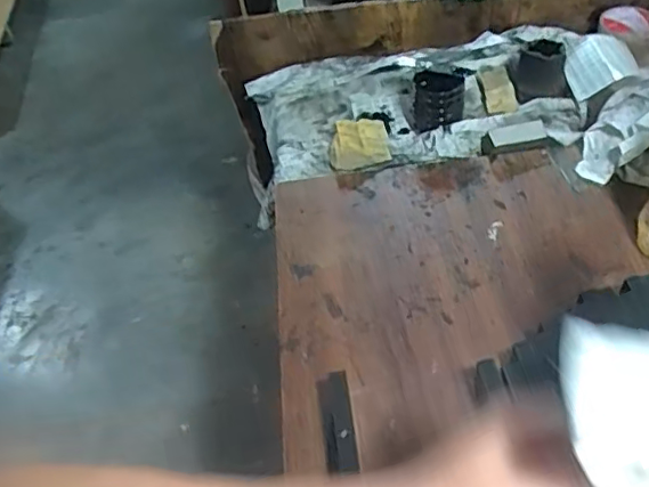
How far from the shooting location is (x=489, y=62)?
2.793 ft

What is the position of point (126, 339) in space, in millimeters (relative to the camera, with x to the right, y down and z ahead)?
(-519, 251, 1779)

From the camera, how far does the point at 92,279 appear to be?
1983mm

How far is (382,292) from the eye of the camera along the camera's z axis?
640 millimetres

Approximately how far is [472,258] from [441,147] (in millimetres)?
170

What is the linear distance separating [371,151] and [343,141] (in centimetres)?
3.4

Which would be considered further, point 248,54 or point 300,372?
point 248,54

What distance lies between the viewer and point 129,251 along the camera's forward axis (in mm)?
1995

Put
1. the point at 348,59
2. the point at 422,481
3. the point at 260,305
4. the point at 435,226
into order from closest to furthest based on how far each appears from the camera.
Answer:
the point at 422,481, the point at 435,226, the point at 348,59, the point at 260,305

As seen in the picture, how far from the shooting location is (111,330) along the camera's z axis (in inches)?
70.81

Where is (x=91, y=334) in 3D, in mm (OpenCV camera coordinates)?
(-616, 242, 1809)

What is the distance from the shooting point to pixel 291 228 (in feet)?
2.328

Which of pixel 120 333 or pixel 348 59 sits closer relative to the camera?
pixel 348 59

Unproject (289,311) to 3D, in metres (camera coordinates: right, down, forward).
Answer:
(-0.033, 0.066, 0.633)

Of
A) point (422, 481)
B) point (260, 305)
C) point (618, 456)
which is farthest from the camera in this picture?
point (260, 305)

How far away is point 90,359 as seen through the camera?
5.941 feet

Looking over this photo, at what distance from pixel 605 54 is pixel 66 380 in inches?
62.48

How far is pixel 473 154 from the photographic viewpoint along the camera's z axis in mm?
766

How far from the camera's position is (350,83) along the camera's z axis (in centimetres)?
86.3

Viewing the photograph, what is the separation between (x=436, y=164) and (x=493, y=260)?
0.524 feet

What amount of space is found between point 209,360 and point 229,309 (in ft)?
0.511

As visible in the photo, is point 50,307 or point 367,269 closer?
point 367,269

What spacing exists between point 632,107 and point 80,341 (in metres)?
1.557
